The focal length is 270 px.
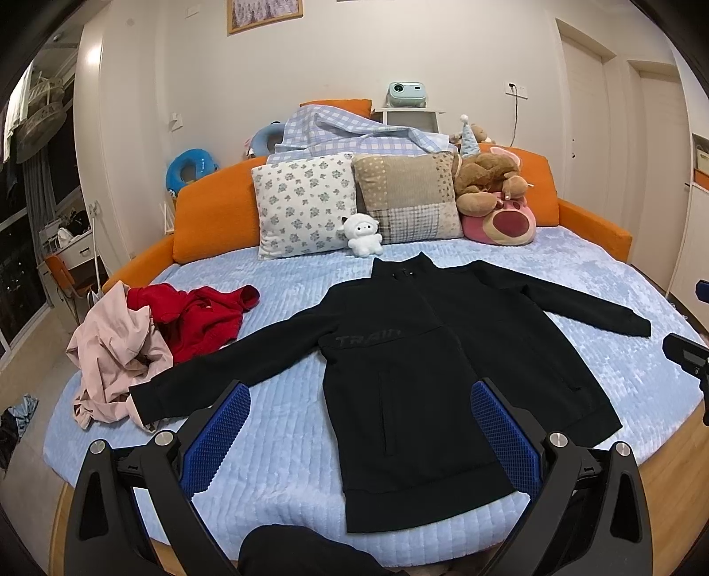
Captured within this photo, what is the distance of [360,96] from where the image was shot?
3.662ft

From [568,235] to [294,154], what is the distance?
136.9 cm

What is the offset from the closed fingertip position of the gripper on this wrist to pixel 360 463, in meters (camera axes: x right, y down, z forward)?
(0.004, 0.185, 0.202)

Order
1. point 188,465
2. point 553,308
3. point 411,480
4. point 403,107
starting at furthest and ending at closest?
point 403,107, point 553,308, point 411,480, point 188,465

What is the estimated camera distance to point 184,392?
46.2cm

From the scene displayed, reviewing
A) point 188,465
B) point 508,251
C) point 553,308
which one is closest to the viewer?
point 188,465

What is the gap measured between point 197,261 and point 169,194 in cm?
55.0

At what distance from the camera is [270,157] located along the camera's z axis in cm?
107.3

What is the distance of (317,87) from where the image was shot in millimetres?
1076

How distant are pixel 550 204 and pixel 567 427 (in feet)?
4.053

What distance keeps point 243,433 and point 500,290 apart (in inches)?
26.31

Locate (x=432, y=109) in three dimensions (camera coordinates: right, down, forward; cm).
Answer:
(36.7, -96.5, 104.5)

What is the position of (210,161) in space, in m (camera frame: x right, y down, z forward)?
(-0.825, -0.808, 1.206)

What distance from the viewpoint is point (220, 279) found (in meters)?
0.943

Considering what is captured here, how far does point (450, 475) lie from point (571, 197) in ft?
6.767

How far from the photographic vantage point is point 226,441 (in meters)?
0.087

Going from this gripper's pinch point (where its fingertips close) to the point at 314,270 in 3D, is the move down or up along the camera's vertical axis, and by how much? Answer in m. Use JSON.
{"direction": "up", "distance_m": 0.153}

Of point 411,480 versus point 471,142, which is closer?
point 411,480

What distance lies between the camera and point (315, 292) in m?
0.797

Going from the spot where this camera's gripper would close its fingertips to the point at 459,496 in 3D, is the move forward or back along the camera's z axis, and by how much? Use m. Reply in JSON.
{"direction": "forward", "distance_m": 0.147}

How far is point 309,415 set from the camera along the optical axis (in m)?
0.450

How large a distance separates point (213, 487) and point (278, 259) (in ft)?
2.845

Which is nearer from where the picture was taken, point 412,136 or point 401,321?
point 401,321

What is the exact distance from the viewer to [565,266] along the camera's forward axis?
30.13 inches

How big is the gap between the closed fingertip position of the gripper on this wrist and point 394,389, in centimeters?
33.3

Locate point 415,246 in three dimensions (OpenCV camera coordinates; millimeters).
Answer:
(223, -226, 1009)
